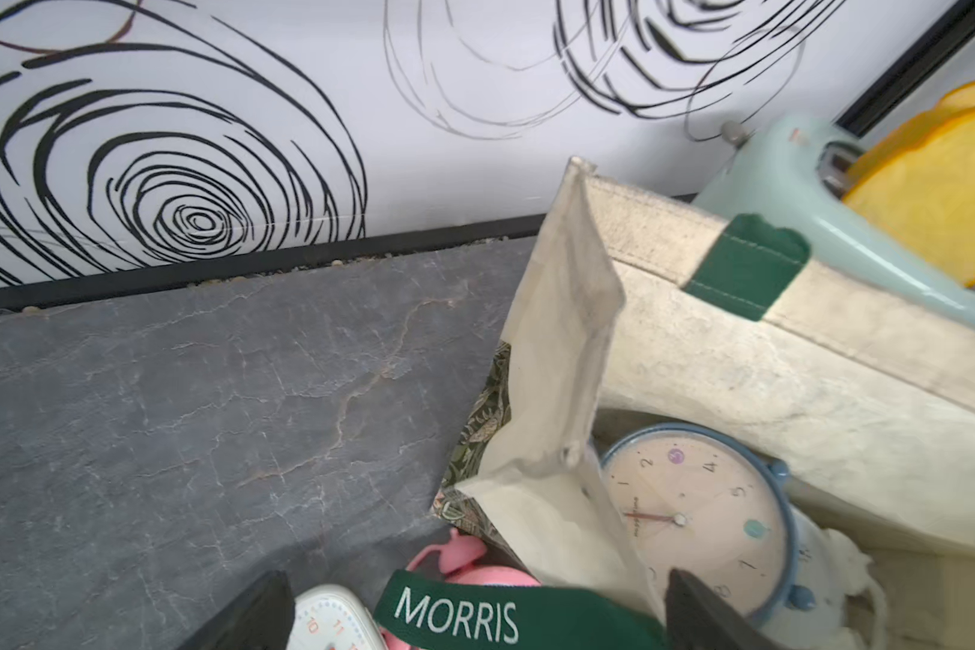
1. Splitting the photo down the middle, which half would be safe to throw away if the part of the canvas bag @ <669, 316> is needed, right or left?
left
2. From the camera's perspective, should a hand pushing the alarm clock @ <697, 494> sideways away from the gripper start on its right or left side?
left
